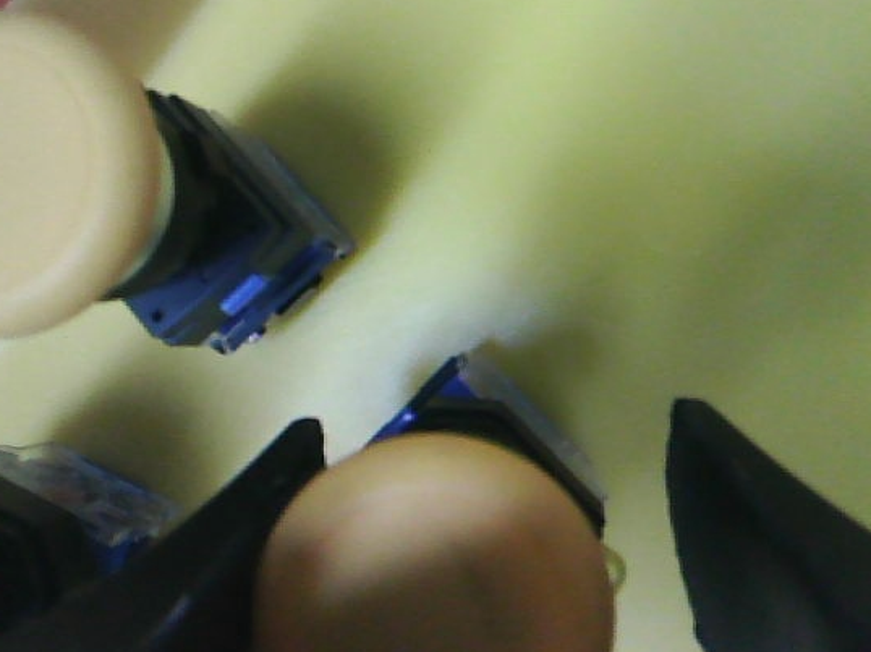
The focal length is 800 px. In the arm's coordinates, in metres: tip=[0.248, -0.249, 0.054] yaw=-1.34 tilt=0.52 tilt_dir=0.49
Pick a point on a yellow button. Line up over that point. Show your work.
Yellow button: pixel (439, 549)
Going straight down, the gripper lands at: (510, 473)
Offset right in the picture ≈ -0.001 m
Offset up in the picture ≈ -0.002 m
Picture right, in the arm's axes = (cos(yaw), sin(yaw)) = (cos(-1.34), sin(-1.34)) = (0.229, -0.973)
Picture up, in the arm's axes = (-sin(yaw), cos(yaw)) = (0.973, 0.229)
Move = offset right * picture right + offset up * picture up = -0.001 * (0.229, -0.973) + (-0.002) * (0.973, 0.229) = (-0.002, 0.001) m
New position = tip + move = (0.248, -0.249) + (-0.002, 0.001) = (0.246, -0.248) m
Distance to move = sqrt((-0.002)^2 + 0.001^2) = 0.002 m
Lined up before moving (within 0.02 m)? 0.002 < 0.02, so yes
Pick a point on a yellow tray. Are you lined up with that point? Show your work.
Yellow tray: pixel (755, 128)
Going straight down, the gripper lands at: (510, 473)
Offset right in the picture ≈ 0.044 m
Offset up in the picture ≈ 0.062 m
Picture right, in the arm's axes = (cos(yaw), sin(yaw)) = (cos(-1.34), sin(-1.34)) = (0.229, -0.973)
Picture up, in the arm's axes = (-sin(yaw), cos(yaw)) = (0.973, 0.229)
Move = offset right * picture right + offset up * picture up = 0.044 * (0.229, -0.973) + 0.062 * (0.973, 0.229) = (0.070, -0.029) m
New position = tip + move = (0.248, -0.249) + (0.070, -0.029) = (0.318, -0.278) m
Distance to move = sqrt(0.070^2 + (-0.029)^2) = 0.076 m
Lined up (within 0.02 m)? 0.076 >= 0.02, so no
